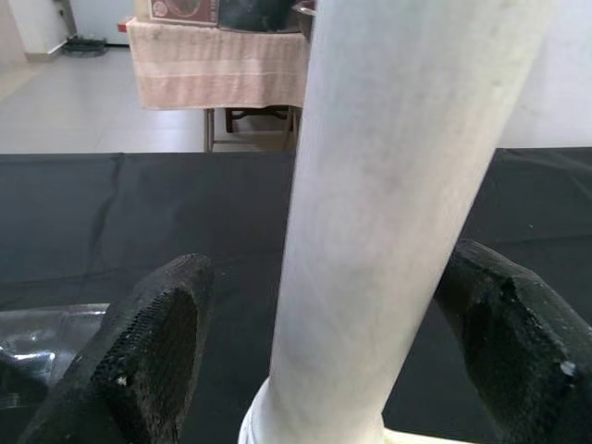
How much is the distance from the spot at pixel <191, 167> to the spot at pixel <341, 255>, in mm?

344 mm

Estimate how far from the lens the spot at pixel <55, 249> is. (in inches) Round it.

11 in

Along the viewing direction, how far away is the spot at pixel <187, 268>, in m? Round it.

0.08 m

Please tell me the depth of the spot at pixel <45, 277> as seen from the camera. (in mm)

264 mm

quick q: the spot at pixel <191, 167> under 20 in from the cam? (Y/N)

Y

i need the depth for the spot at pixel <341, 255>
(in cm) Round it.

7 cm

